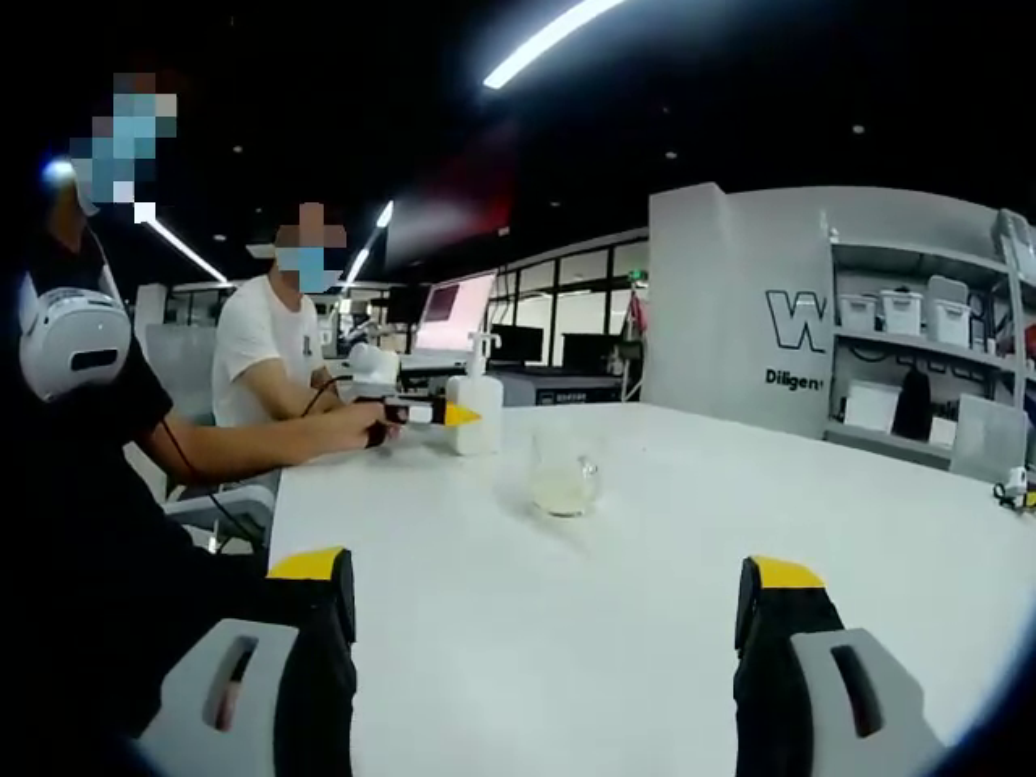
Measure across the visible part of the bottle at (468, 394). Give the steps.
True size ≈ 8.9 cm
Edges: (447, 394), (502, 394)
Size in the image = 502 - 447 = 55 px
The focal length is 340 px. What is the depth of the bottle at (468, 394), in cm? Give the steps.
Distance = focal length × true size / size in the image = 340 × 8.9 / 55 = 55.0 cm
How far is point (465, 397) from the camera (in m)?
0.519
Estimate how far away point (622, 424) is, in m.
0.857
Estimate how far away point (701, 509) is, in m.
0.354
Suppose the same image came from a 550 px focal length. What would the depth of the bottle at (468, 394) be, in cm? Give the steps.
Distance = focal length × true size / size in the image = 550 × 8.9 / 55 = 89.0 cm
